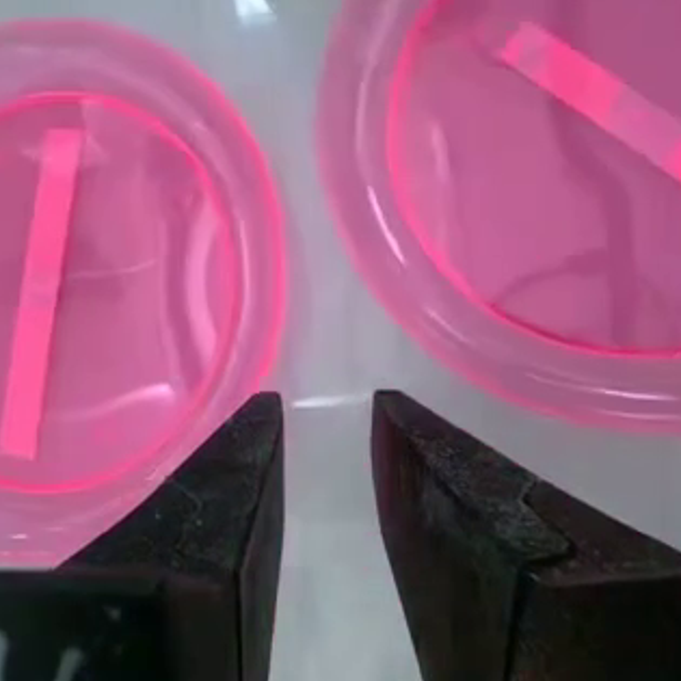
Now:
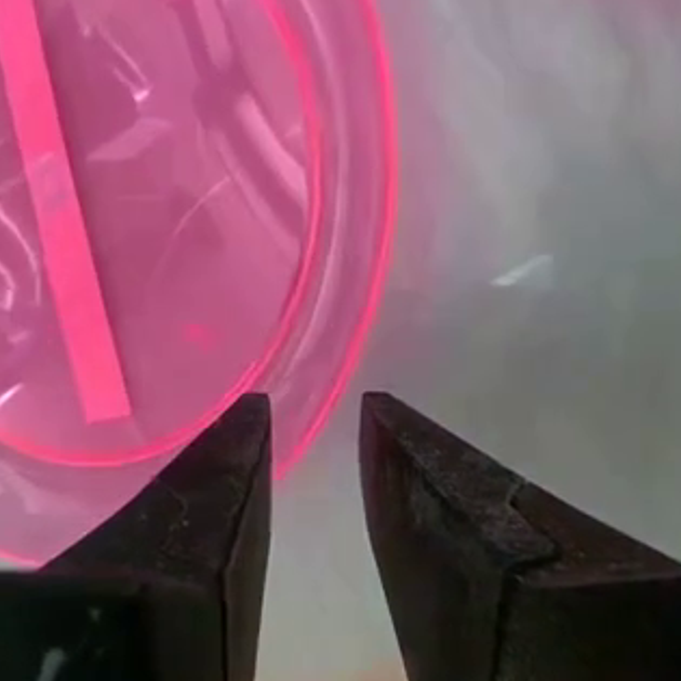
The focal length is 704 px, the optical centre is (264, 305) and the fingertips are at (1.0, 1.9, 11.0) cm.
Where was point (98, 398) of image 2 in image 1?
[13, 439]
